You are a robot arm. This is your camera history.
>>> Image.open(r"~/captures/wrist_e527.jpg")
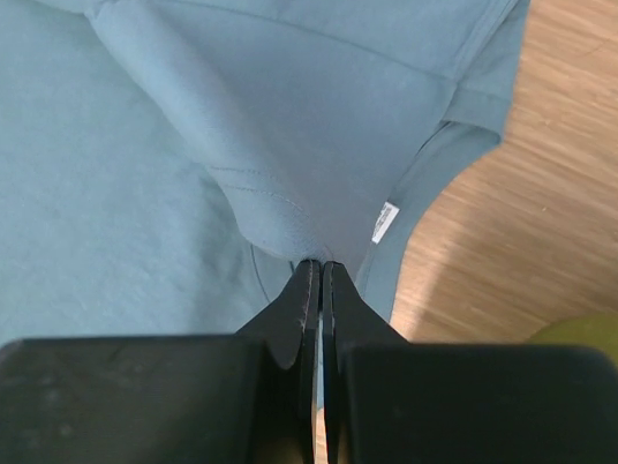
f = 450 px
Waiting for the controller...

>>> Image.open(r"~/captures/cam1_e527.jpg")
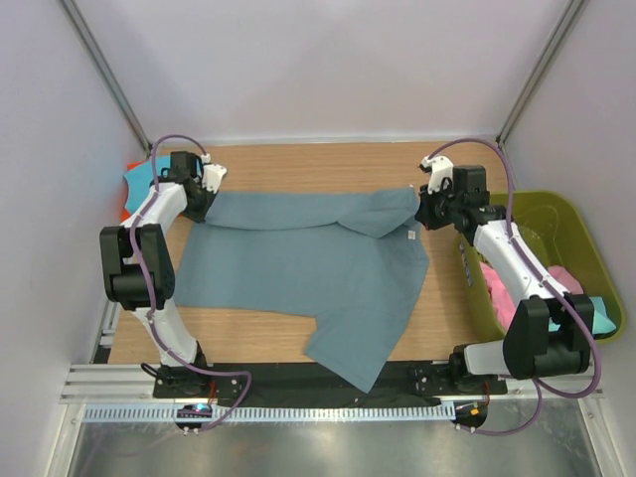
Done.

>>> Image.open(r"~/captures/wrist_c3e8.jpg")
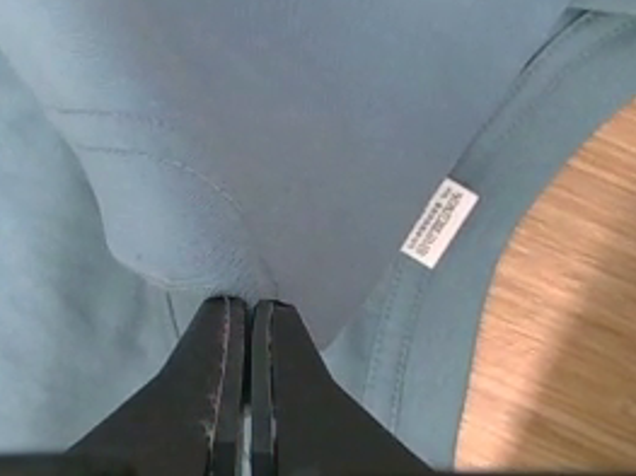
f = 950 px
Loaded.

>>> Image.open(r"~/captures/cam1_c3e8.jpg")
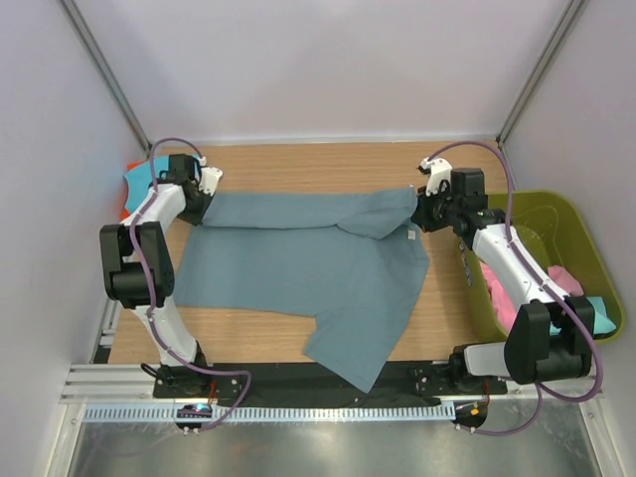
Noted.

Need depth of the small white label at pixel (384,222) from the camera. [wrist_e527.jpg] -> approx. 27.9 centimeters
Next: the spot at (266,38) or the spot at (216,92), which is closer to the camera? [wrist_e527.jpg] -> the spot at (216,92)
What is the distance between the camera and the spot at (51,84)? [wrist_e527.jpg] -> approx. 30.3 centimeters
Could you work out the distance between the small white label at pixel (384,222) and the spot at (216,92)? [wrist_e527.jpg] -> approx. 12.7 centimeters
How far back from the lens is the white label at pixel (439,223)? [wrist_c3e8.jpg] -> approx. 27.7 centimeters
